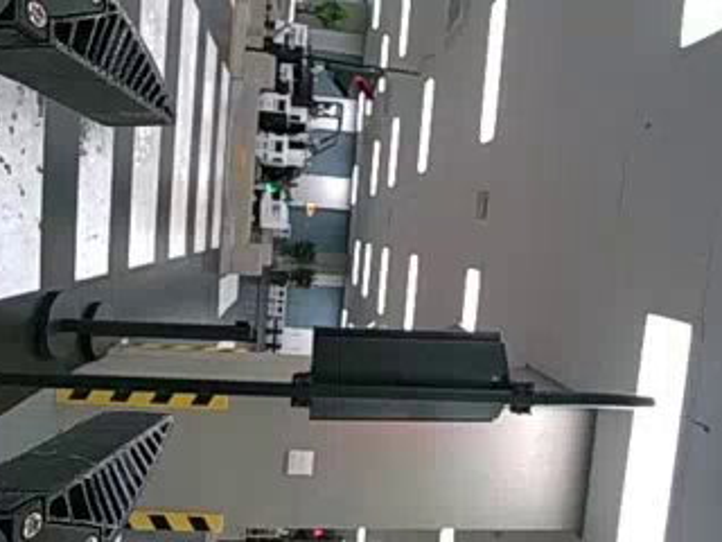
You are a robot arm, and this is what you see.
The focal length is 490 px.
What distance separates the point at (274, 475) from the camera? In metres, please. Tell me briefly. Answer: In this image, the depth of the point at (274, 475) is roughly 2.600 m.
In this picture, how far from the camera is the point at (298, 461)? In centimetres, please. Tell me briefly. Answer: The distance from the camera to the point at (298, 461) is 258.0 cm.
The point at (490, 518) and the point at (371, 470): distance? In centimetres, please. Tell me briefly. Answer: The distance separating the point at (490, 518) and the point at (371, 470) is roughly 76.3 cm.
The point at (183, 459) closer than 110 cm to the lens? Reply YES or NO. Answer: NO
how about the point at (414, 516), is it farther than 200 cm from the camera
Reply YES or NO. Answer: YES
